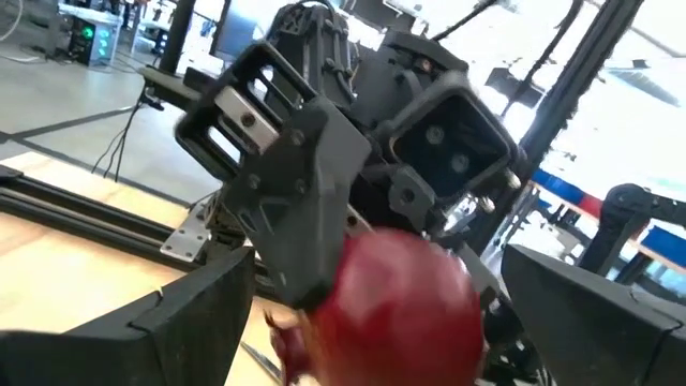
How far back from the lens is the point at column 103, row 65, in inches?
165
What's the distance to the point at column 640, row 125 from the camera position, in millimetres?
4098
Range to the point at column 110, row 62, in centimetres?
437
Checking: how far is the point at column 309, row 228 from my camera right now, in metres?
0.10
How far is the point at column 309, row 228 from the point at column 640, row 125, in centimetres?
540
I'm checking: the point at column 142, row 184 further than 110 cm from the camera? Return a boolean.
true
